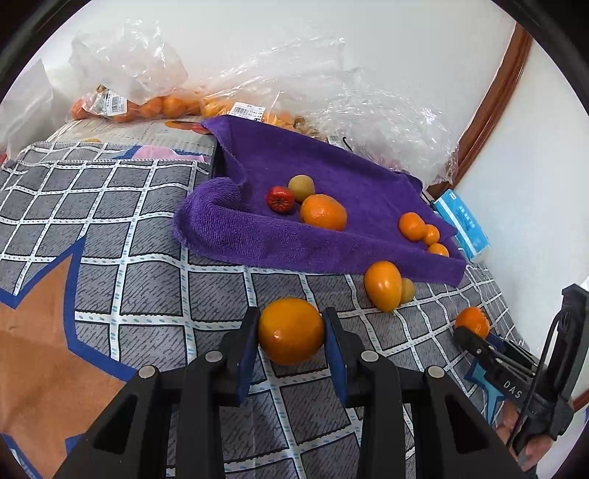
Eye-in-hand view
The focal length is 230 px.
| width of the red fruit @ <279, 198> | 2.5 cm |
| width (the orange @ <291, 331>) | 3.1 cm |
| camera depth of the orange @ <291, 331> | 9.6 cm |
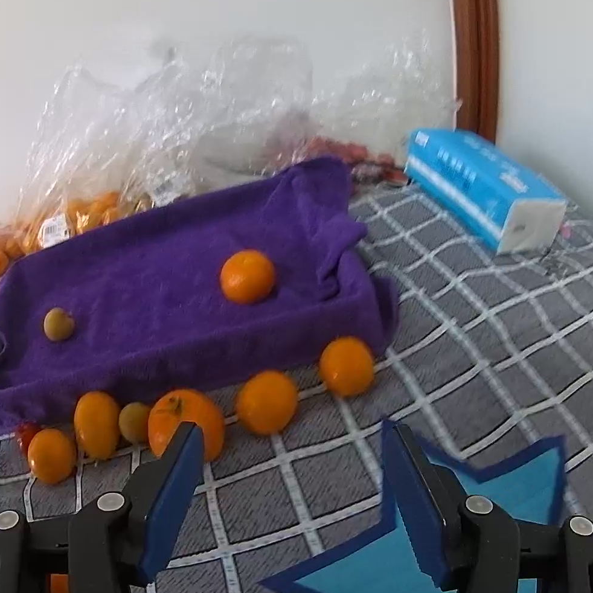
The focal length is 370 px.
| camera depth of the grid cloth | 20.9 cm |
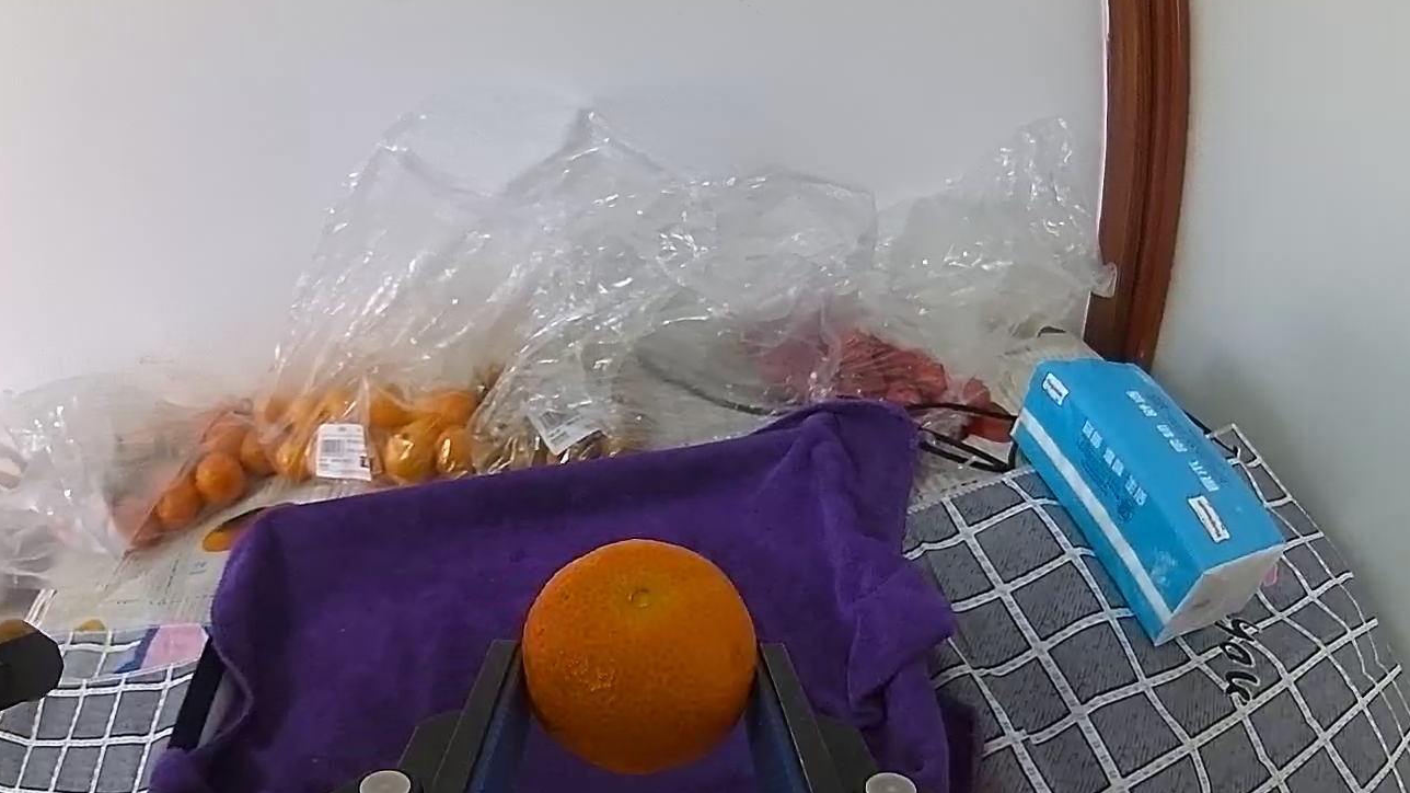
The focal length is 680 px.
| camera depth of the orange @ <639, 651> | 10.1 cm |
